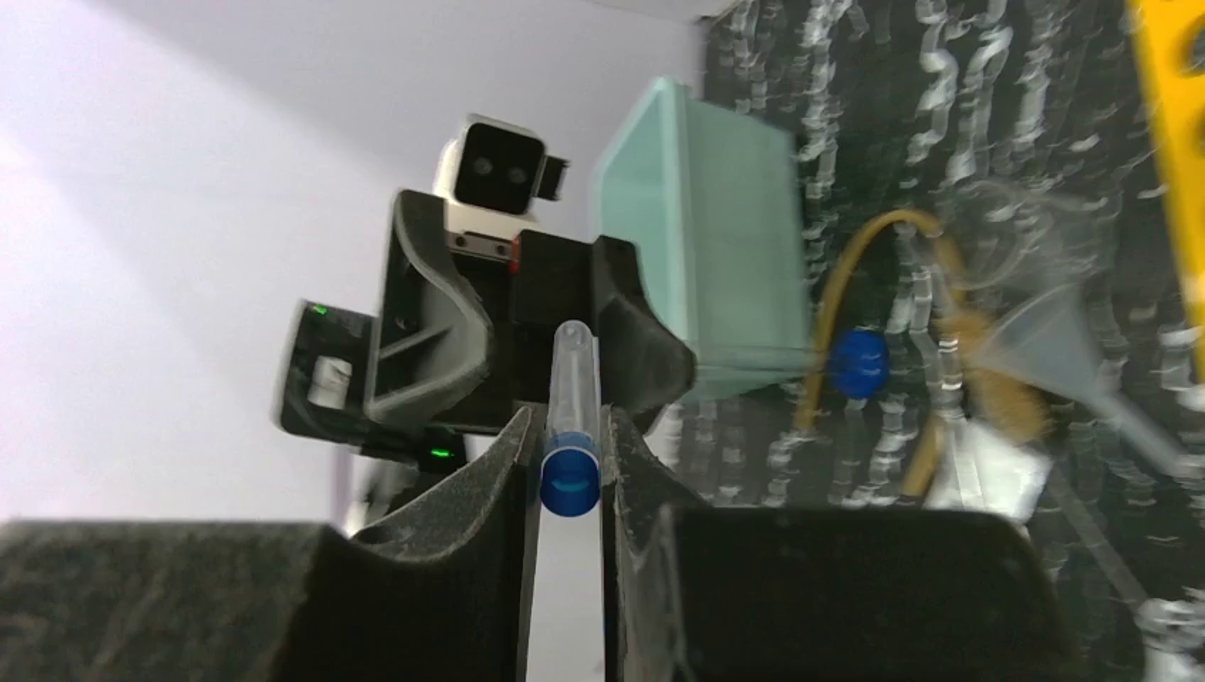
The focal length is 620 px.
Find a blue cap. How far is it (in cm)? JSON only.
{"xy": [860, 363], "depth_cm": 48.6}
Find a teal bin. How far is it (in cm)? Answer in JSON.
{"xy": [696, 191], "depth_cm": 52.3}
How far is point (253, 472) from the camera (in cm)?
72.5
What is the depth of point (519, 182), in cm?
31.6
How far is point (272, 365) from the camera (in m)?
0.719
